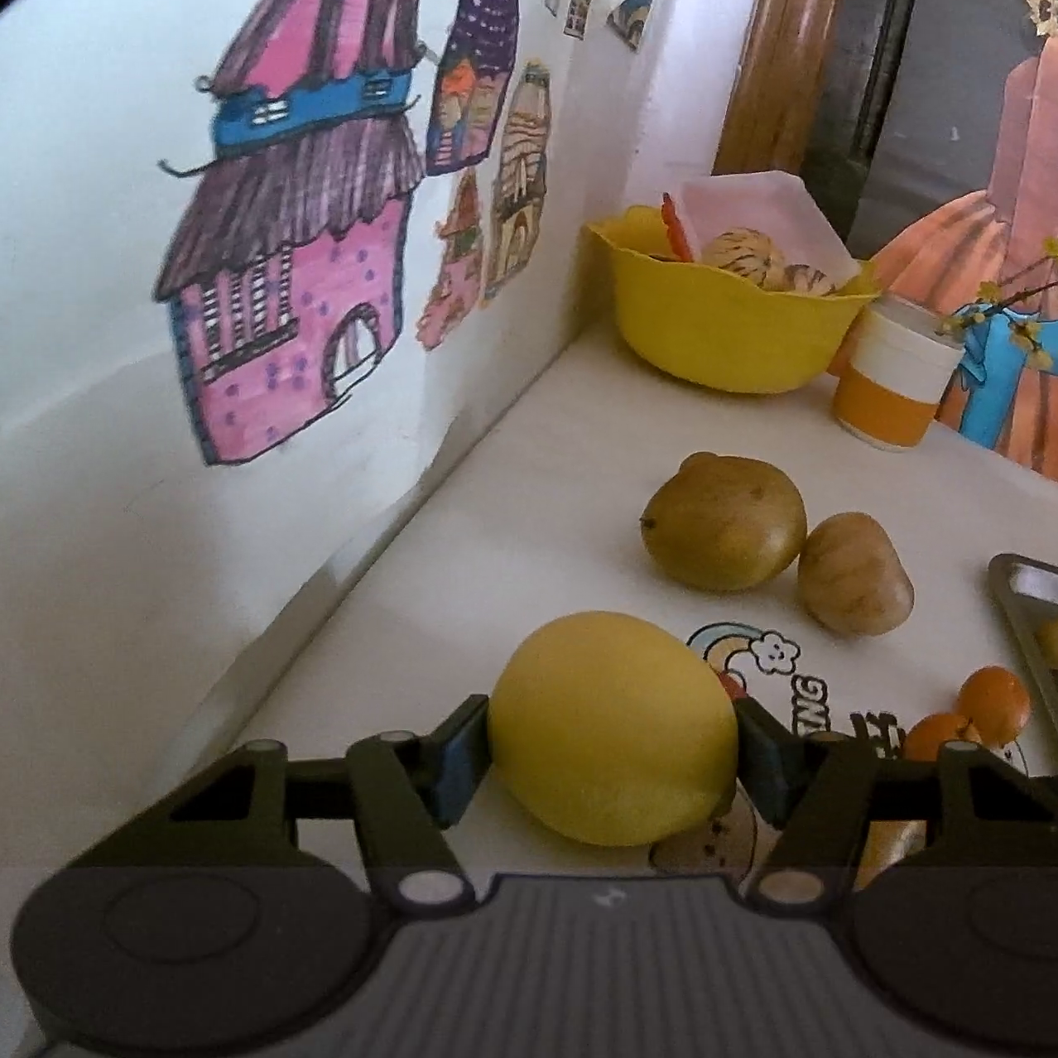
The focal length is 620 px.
> What's farther from the viewpoint: the orange-and-white cup at (902, 365) or the big yellow lemon at (613, 735)?
The orange-and-white cup
> How much jaw opening does the big yellow lemon at (613, 735) require? Roughly is fine.
0.06 meters
> Based on this photo, what's the distance between the big yellow lemon at (613, 735) and the orange-and-white cup at (902, 365)? Roughly is fine.
0.38 meters
